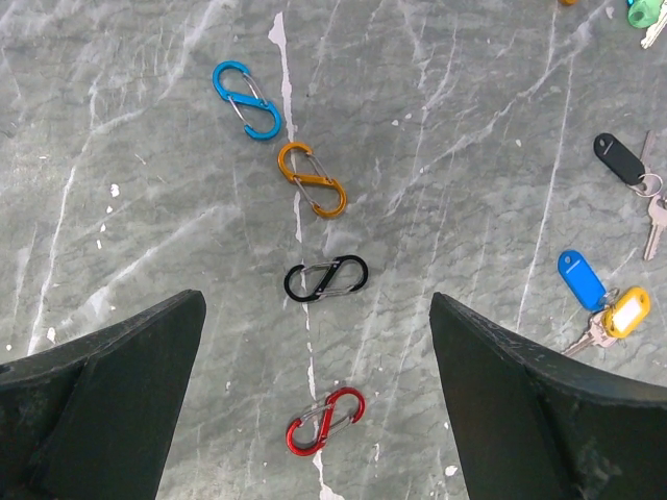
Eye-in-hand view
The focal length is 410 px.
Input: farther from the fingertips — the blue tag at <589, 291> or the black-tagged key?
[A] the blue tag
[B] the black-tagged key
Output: [B] the black-tagged key
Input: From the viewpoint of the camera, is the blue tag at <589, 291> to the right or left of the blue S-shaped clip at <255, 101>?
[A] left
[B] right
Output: [B] right
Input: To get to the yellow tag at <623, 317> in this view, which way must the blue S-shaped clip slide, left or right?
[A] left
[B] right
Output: [B] right
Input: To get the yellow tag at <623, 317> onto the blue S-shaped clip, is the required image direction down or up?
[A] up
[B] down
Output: [A] up
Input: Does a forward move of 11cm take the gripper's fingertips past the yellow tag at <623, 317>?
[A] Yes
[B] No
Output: [A] Yes
